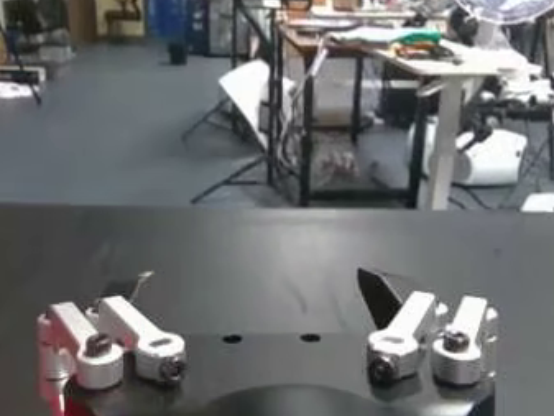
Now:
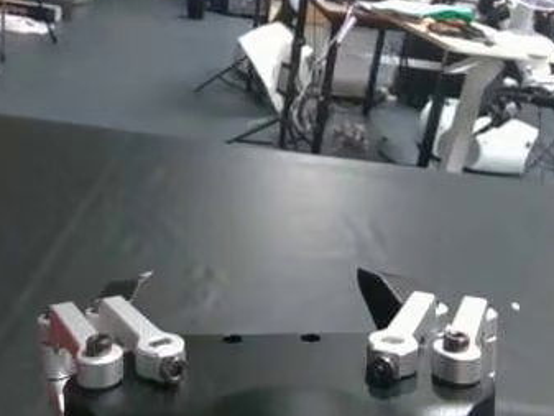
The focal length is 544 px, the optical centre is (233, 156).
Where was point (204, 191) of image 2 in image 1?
[149, 266]
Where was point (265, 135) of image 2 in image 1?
[253, 175]
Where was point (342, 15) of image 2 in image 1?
[314, 48]
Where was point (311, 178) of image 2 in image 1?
[263, 236]
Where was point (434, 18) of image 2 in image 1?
[401, 43]
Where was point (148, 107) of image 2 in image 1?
[136, 159]
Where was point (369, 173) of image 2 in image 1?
[325, 223]
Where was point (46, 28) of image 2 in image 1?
[30, 91]
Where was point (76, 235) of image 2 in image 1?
[6, 335]
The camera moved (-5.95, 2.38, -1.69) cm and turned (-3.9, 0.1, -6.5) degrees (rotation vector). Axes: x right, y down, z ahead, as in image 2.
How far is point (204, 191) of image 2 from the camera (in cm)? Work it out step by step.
Match in image 1: (149, 266)
Lens distortion: small
With the camera's turn undone = (149, 266) rotated by (3.9, -0.1, 6.5) degrees = (139, 218)
Shift in x = 139 - 204 = -65 px
Pixels from centre = 139 - 233 = -94 px
Depth = (focal length * move right - pixels from centre * move ahead) / shift = (544 * (-5.95) - (-94) * (-1.69)) / (-65) = (-3236.8 - 158.86) / (-65) = -3395.66 / (-65) = 52.2 cm
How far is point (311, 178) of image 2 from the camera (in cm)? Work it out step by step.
Match in image 1: (263, 236)
Lens distortion: small
With the camera's turn undone = (263, 236) rotated by (3.9, -0.1, 6.5) degrees = (255, 201)
Shift in x = 255 - 311 = -56 px
Pixels from centre = 255 - 233 = 22 px
Depth = (focal length * move right - pixels from centre * move ahead) / shift = (544 * (-5.95) - 22 * (-1.69)) / (-56) = (-3236.8 - (-37.18)) / (-56) = -3199.62 / (-56) = 57.1 cm
